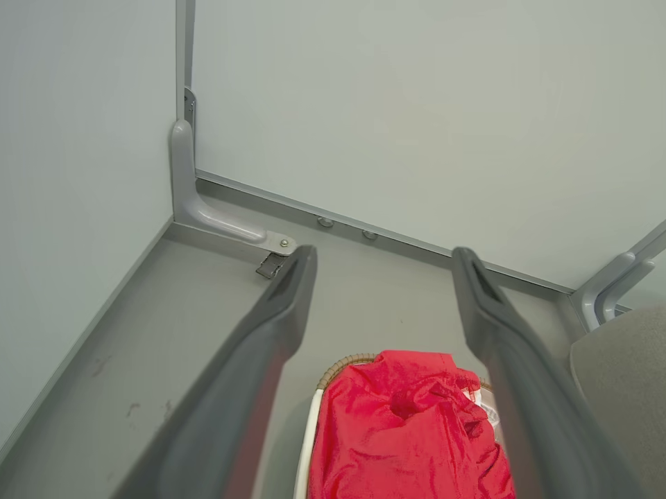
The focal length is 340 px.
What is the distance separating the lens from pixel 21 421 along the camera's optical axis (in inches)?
14.74

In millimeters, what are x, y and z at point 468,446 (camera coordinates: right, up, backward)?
(165, -240, -397)

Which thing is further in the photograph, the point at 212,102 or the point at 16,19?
the point at 212,102

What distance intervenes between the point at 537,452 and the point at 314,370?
546 millimetres

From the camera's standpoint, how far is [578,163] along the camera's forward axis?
0.56 metres

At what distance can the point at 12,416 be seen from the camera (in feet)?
1.17

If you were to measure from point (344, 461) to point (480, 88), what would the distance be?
541mm

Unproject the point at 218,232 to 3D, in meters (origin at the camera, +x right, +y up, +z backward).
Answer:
(-0.192, 0.030, -0.608)

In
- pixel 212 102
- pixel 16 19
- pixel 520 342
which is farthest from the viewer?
pixel 212 102

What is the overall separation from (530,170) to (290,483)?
0.64 metres

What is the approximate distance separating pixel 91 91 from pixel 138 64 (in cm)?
7.4

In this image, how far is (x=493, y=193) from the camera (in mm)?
634

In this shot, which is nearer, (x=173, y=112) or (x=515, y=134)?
(x=173, y=112)

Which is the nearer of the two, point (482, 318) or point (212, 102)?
point (482, 318)

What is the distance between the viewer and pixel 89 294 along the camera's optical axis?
42.9cm

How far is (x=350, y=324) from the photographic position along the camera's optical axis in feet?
2.12

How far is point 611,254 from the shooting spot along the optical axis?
69.8 centimetres

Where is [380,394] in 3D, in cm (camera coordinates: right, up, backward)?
(6.3, -18.6, -43.5)

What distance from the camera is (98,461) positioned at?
43.3cm

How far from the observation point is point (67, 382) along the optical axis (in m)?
0.48

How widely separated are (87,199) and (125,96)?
0.369 feet

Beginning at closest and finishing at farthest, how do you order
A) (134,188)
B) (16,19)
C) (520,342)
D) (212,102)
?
(520,342) → (16,19) → (134,188) → (212,102)

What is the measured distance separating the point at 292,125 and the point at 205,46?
0.17 metres
